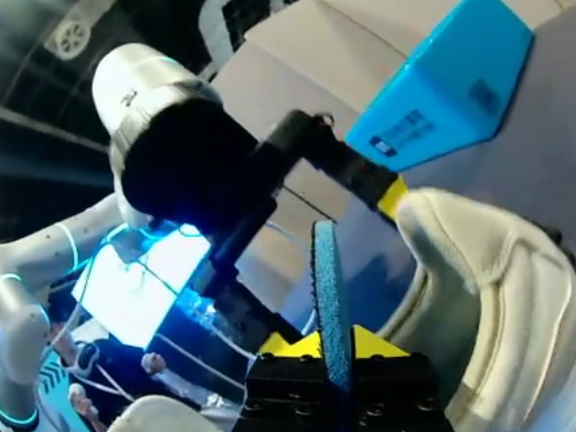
If you stretched a string from the point at (164, 413) straight to the point at (186, 267), how long would it be? 177.2 cm
What's the camera's distance to the point at (164, 413)? 10.5 cm
How far does the point at (211, 213) lie from the point of view of this shot? 16.7 cm
